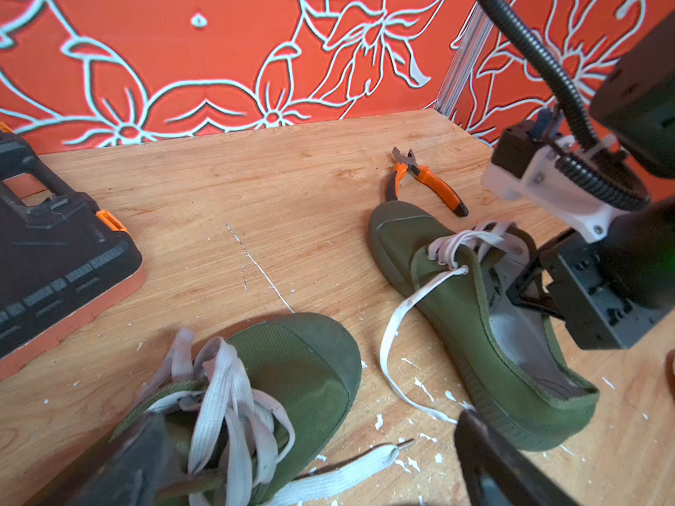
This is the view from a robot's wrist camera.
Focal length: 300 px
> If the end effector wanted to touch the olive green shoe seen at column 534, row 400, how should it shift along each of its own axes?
right 6.4 inches, down 3.8 inches, forward 3.3 inches
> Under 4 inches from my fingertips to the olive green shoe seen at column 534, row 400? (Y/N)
N
